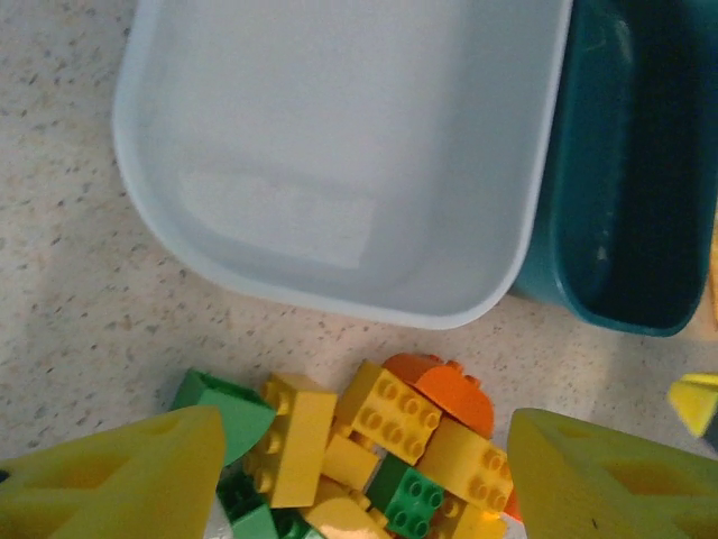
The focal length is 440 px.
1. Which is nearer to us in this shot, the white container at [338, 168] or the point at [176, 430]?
the point at [176, 430]
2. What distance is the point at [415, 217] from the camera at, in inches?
9.3in
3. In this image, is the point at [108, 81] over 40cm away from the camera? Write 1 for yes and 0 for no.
0
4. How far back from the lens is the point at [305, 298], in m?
0.140m
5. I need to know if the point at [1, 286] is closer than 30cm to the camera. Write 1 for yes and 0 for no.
1
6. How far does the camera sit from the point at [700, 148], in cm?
28.8cm
